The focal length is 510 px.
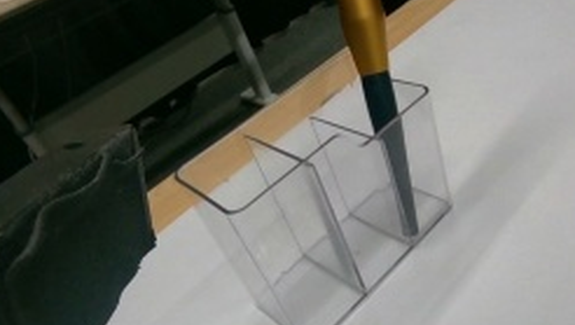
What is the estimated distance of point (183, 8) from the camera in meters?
1.908

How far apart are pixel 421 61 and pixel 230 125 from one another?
5.178 ft

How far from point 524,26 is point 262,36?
209.2 cm

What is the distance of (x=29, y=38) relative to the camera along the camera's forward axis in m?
1.579

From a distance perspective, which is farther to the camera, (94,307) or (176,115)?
(176,115)

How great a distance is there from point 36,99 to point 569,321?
1.664 meters

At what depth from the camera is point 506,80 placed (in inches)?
16.03

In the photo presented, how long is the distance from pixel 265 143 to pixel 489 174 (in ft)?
0.527

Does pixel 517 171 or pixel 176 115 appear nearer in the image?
pixel 517 171

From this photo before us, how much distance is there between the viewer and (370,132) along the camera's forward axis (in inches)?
12.24

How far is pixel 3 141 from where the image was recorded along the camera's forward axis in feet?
5.074

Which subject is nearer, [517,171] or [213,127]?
[517,171]

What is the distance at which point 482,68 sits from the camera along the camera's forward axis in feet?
1.429

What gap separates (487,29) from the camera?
490mm

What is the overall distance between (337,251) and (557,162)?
0.540 ft

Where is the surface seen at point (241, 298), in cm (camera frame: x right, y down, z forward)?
(-2.7, 8.4, 31.9)

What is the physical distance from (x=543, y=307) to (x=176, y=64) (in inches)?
68.88

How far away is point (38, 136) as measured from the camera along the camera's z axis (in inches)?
62.93

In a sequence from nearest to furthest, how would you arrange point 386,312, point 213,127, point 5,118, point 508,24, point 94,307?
1. point 94,307
2. point 386,312
3. point 508,24
4. point 5,118
5. point 213,127

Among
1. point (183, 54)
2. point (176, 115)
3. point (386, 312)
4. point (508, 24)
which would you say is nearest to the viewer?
point (386, 312)

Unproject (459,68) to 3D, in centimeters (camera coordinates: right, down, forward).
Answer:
(15.8, -8.6, 44.9)

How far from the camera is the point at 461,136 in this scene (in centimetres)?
37.0

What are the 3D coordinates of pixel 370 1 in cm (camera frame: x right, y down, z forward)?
(4.4, -8.5, 26.6)
